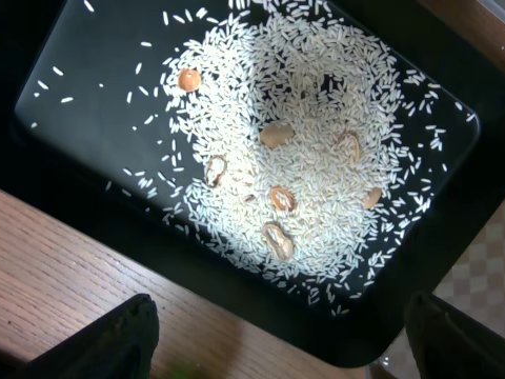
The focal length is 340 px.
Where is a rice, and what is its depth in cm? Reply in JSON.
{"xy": [303, 163], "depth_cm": 21.0}
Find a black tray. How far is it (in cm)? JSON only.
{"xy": [14, 116], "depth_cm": 19.6}
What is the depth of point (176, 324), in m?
0.238
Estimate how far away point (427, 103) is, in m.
0.210
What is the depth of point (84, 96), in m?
0.196
